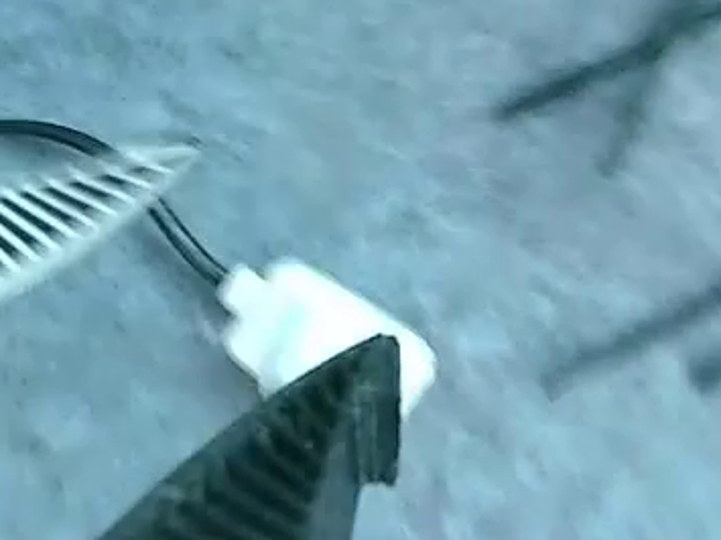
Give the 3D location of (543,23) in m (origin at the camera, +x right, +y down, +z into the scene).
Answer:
(0.052, -0.071, 0.255)

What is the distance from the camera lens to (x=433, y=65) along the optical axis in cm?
25.8

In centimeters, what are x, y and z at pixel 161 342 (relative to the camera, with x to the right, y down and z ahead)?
(-5.6, 2.0, 27.1)

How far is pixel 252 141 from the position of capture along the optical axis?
26.4 centimetres

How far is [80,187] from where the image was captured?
19.6 cm

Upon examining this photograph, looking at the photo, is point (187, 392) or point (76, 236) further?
point (187, 392)

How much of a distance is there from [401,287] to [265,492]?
0.167 m

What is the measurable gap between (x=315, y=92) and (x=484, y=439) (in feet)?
0.364

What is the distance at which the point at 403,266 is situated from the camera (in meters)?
0.264

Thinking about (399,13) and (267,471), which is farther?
(399,13)

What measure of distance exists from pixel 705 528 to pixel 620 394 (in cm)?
4.6

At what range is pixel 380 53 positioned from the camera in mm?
259

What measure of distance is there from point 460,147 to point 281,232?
5.7 centimetres

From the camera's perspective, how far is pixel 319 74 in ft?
0.857

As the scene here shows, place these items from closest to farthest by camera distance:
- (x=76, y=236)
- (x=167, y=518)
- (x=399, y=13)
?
(x=167, y=518) < (x=76, y=236) < (x=399, y=13)

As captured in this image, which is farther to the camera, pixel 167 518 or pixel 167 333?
pixel 167 333

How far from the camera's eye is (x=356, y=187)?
0.263 meters

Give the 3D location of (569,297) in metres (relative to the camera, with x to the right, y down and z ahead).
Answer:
(0.060, 0.008, 0.261)

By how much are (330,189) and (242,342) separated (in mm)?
49

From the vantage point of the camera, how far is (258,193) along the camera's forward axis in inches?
10.45

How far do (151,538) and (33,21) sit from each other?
0.210 metres

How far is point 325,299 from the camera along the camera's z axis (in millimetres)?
250

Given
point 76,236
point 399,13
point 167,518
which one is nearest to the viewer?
point 167,518
